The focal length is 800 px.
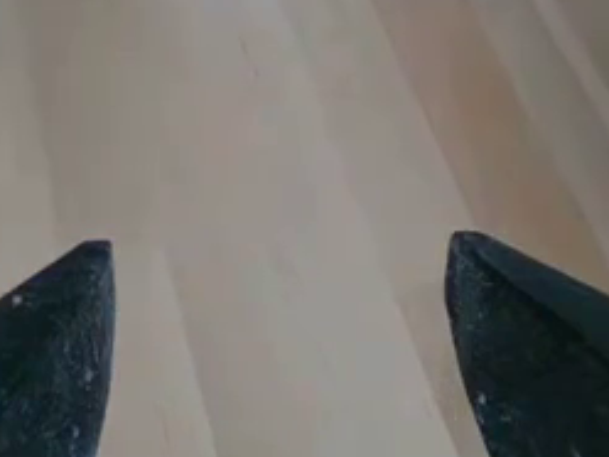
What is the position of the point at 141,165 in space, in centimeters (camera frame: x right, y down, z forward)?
(-8.1, -3.1, 38.8)

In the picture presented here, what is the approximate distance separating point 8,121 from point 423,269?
218 mm

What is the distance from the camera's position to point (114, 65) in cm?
41.3

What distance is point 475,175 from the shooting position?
39.2cm

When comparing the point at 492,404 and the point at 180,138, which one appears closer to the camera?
the point at 492,404

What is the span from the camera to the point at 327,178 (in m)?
0.388

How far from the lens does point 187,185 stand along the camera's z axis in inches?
15.12

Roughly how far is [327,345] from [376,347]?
0.021 m

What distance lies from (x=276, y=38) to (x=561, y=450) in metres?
0.363

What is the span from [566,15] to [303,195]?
0.176 m

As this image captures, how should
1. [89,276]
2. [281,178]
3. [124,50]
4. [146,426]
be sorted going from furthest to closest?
1. [124,50]
2. [281,178]
3. [146,426]
4. [89,276]

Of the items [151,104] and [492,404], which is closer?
[492,404]

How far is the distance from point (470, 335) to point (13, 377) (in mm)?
56

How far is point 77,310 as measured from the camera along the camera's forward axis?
0.278 feet

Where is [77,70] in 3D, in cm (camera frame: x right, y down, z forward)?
(-12.1, -8.4, 41.0)

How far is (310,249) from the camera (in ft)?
1.222

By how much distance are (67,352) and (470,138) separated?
0.340 m

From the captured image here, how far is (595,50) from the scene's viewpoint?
42.6cm

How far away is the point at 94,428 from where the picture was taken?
0.095m

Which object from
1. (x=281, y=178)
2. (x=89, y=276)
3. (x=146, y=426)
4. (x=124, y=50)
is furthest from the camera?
(x=124, y=50)

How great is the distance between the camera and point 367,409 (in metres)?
0.344

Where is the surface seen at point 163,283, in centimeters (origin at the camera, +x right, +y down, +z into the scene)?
(-6.5, 2.5, 36.2)
